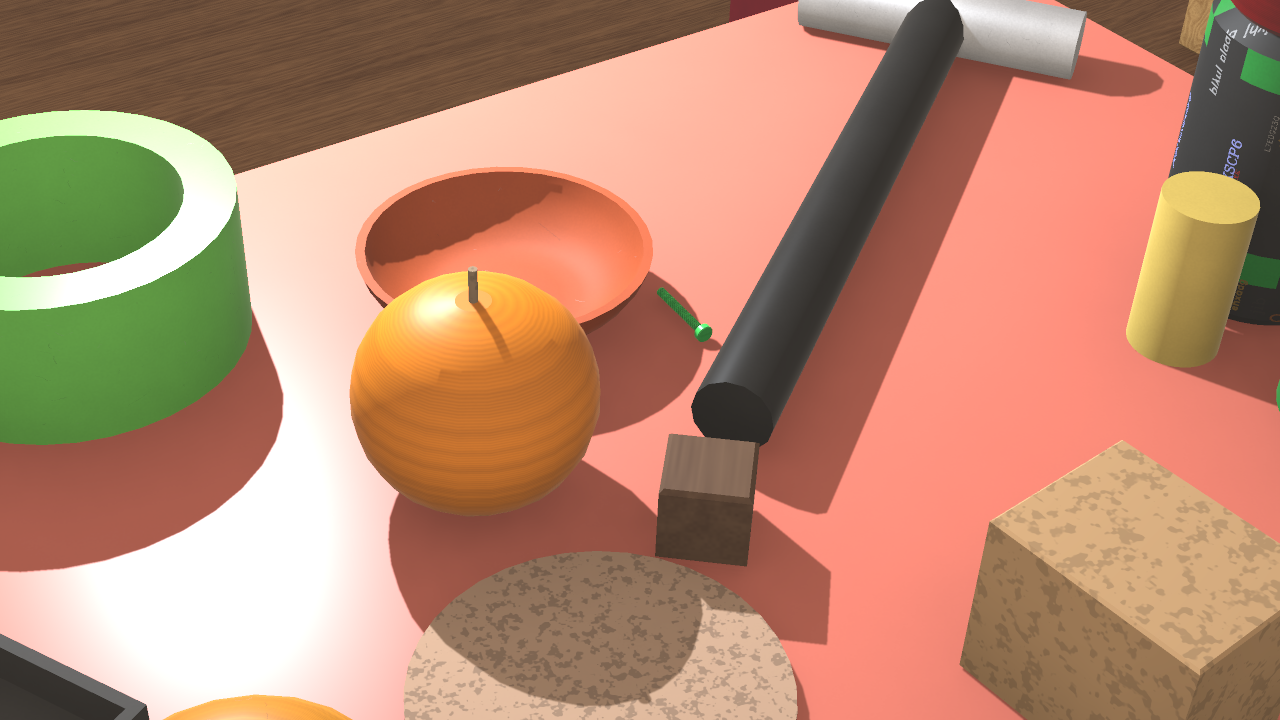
### Please determine how far apart the spot at (x=478, y=159) and the cube located at (x=706, y=499) are.
218 mm

### Along the camera's optical axis, how much farther is the bowl located at (x=510, y=237) than the cube located at (x=706, y=499)?
125 mm

### Depth reading at the spot at (x=478, y=159)?
649 mm

